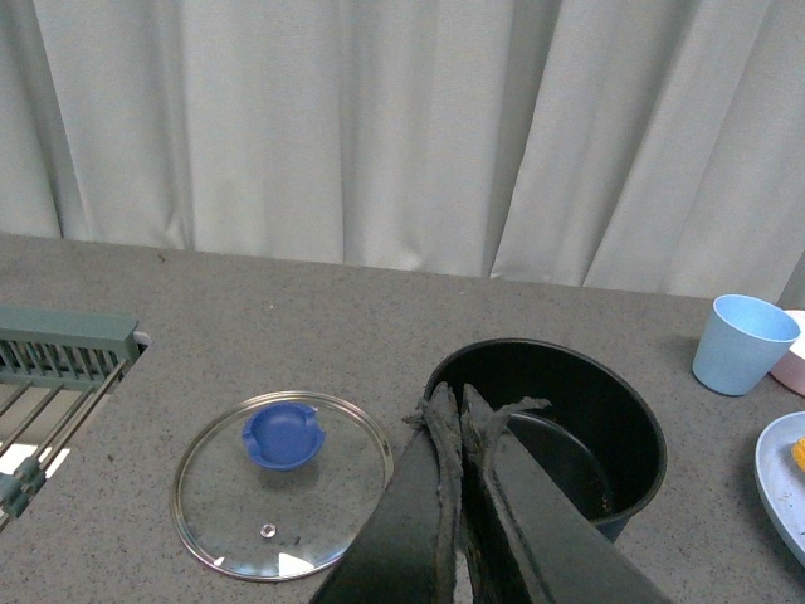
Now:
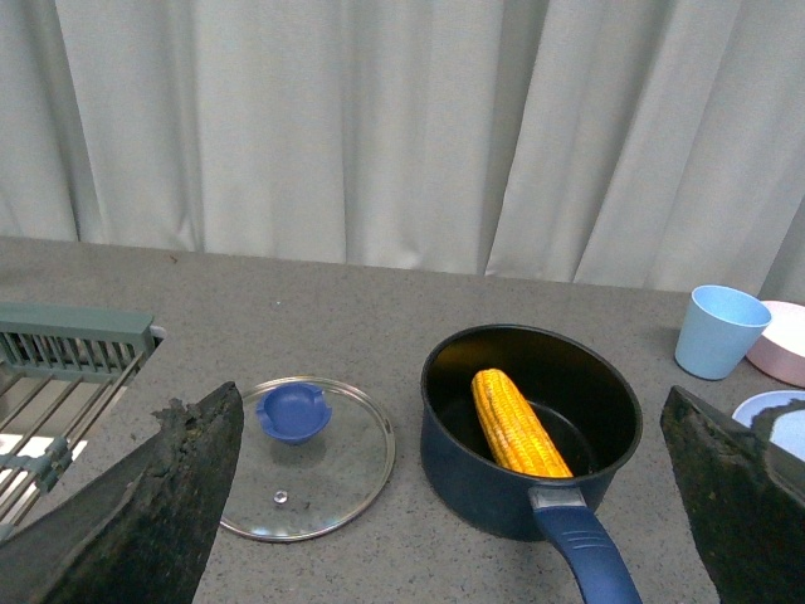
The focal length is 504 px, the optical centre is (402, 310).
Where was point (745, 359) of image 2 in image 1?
[768, 374]
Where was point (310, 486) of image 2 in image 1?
[301, 516]
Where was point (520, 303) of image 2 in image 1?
[527, 309]
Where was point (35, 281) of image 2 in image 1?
[13, 281]
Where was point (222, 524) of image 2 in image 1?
[203, 561]
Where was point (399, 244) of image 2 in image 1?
[399, 244]
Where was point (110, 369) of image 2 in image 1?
[91, 376]
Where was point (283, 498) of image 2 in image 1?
[271, 532]
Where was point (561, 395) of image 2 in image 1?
[573, 415]
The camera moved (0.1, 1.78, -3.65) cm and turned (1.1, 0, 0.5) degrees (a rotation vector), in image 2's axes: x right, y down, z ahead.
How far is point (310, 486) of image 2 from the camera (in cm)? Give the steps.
In image 1: (301, 516)
Lens distortion: small
Corrected for the turn = (301, 516) rotated by (-1.1, 0, -0.5) degrees = (302, 528)
Shift in y = 528 - 486 = 42 px
Pixels from centre = 528 - 310 = 218 px
Depth = (focal length * move down - pixels from centre * move ahead) / shift = (504 * 1.78 - 218 * (-3.65)) / 42 = (897.12 - (-795.7)) / 42 = 1692.82 / 42 = 40.3 cm
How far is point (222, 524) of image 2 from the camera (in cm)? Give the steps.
In image 1: (203, 561)
Lens distortion: small
Corrected for the turn = (203, 561) rotated by (-1.1, 0, -0.5) degrees = (203, 575)
Shift in y = 575 - 524 = 51 px
Pixels from centre = 575 - 310 = 265 px
Depth = (focal length * move down - pixels from centre * move ahead) / shift = (504 * 1.78 - 265 * (-3.65)) / 51 = (897.12 - (-967.25)) / 51 = 1864.37 / 51 = 36.6 cm
